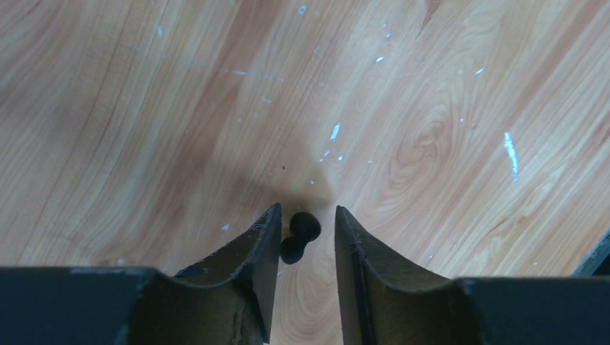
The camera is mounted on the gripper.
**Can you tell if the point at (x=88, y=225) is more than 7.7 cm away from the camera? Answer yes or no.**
yes

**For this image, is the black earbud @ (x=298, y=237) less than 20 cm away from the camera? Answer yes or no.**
yes

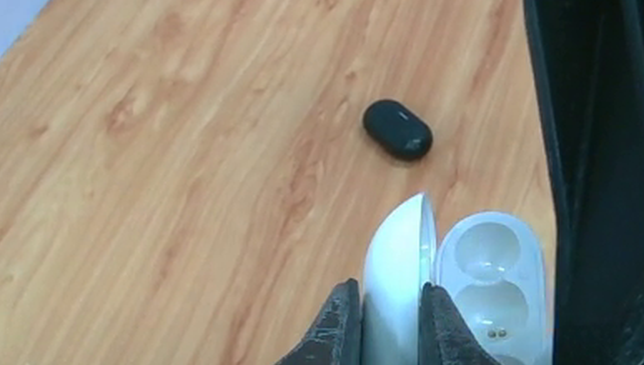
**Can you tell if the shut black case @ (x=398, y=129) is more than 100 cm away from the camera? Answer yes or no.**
no

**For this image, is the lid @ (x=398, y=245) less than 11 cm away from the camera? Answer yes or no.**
no

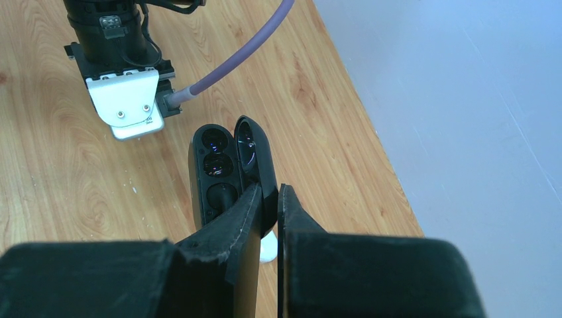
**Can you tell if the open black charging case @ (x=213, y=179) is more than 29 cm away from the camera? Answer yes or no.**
no

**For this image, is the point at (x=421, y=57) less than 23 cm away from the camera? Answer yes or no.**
no

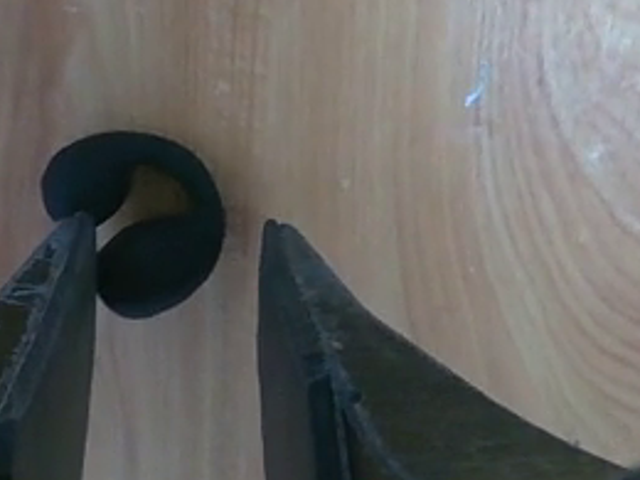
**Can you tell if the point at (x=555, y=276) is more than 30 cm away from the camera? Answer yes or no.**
no

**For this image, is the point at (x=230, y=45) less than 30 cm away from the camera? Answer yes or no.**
yes

